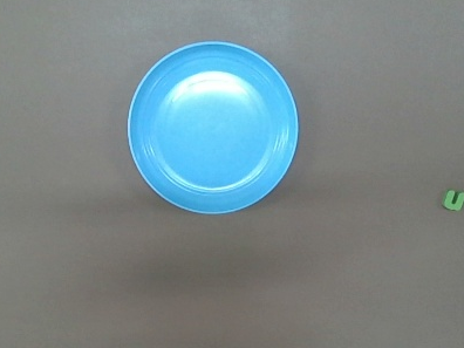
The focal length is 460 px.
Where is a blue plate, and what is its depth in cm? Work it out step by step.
Pixel: (211, 122)
Edges: (212, 42), (212, 213)
Apparent size = 213 - 42 = 171 px
Real size ≈ 19.6 cm
Distance from the camera = focal length × real size / apparent size = 460 × 19.6 / 171 = 52.7 cm
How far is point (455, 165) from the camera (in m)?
0.558
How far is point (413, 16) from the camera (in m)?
0.513
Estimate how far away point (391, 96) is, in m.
0.537
